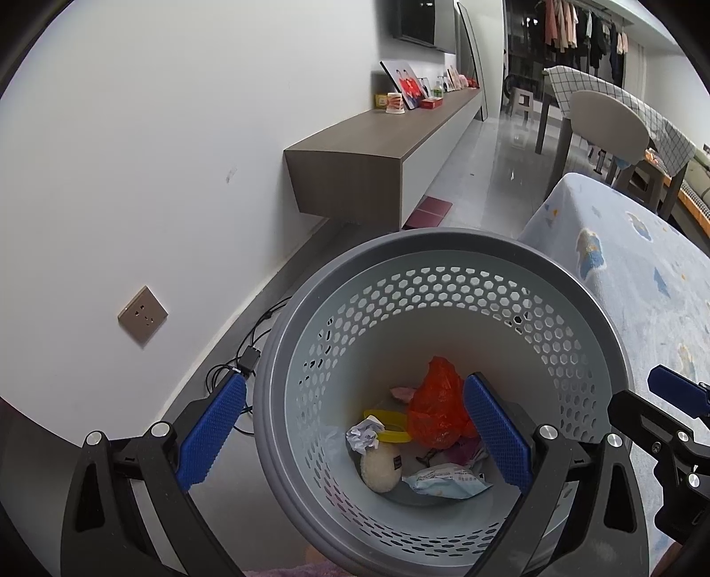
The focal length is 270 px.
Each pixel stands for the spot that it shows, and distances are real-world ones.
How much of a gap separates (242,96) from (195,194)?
245mm

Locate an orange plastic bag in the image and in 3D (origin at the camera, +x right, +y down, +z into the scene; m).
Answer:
[437, 412], at (0.094, 0.132, 0.282)

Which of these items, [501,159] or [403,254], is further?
[501,159]

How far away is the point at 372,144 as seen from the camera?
1.944 ft

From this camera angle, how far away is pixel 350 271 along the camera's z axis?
212 millimetres

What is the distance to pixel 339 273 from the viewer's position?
20.5 cm

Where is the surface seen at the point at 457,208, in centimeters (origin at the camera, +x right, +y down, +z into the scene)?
(43.5, -37.8, 106.2)

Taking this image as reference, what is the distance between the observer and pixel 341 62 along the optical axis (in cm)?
65.0

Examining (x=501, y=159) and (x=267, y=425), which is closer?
(x=267, y=425)

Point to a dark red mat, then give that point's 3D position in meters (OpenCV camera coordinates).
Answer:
(428, 213), at (0.290, -0.334, 1.025)

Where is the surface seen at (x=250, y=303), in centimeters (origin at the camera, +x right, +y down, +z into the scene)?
(-28.3, 1.8, 69.1)

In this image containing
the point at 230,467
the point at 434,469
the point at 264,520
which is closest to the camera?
the point at 434,469

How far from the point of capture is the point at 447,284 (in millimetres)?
254

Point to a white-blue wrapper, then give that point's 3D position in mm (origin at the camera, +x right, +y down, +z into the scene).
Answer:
[443,481], at (102, 213, 251)

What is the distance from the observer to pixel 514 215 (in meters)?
1.034

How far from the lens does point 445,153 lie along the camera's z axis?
0.940 m

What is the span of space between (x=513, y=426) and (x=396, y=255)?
17.8cm

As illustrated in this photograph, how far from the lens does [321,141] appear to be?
639mm

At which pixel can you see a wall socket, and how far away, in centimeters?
(142,315), 40.3 centimeters

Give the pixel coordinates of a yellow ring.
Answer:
(393, 428)

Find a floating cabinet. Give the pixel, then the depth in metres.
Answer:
(377,147), 0.576 metres

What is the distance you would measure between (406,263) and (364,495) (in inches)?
9.21

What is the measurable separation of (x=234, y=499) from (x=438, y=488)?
40.4cm
